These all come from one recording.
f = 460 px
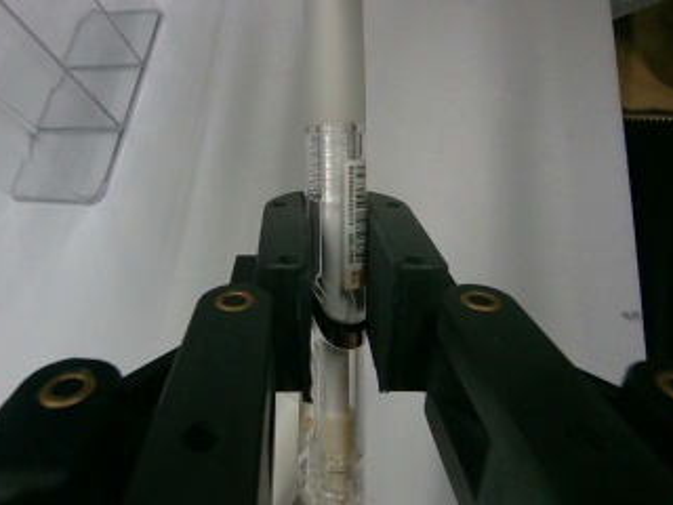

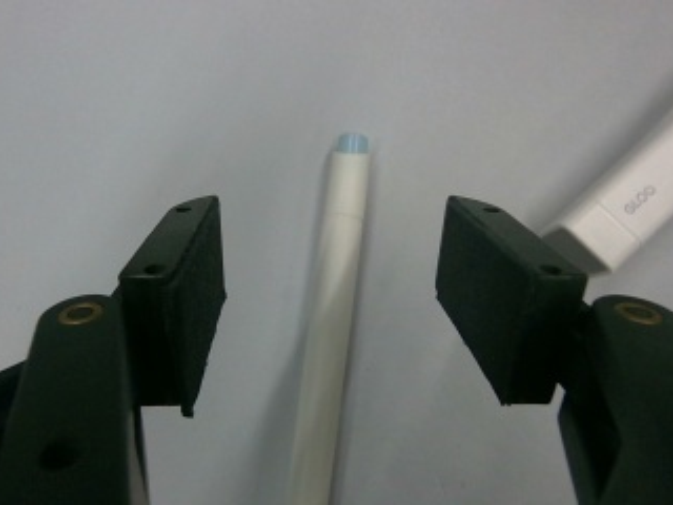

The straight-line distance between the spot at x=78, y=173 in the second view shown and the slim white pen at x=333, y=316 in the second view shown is 0.109 meters.
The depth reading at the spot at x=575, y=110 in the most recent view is 0.163 meters.
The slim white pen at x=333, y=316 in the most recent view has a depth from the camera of 0.143 meters.
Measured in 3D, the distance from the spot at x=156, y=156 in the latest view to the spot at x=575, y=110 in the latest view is 0.148 meters.
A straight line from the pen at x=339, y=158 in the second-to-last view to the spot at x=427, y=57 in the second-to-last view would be 0.154 meters long.
